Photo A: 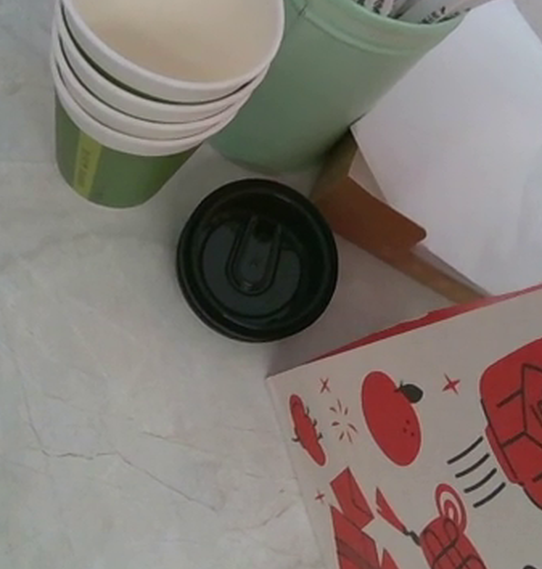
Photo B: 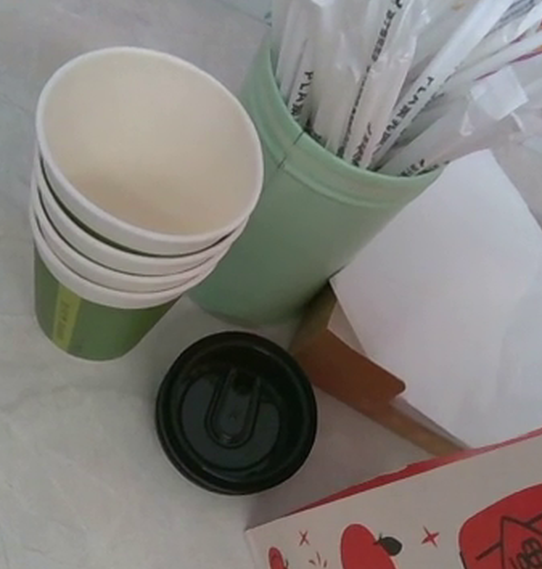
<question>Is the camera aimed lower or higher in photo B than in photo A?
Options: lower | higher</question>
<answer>higher</answer>
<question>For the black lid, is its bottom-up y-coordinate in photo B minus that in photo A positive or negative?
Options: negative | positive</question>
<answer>negative</answer>
